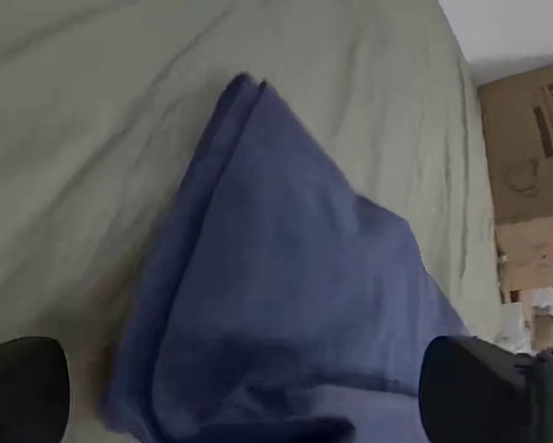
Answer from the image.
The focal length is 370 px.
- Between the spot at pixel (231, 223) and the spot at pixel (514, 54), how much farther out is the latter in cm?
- 88.2 centimeters.
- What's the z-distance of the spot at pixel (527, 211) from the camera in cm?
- 89.0 centimeters.
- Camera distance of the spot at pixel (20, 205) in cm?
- 10.0 centimeters.
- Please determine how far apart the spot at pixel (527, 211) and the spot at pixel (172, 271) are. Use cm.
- 106.4 centimeters.
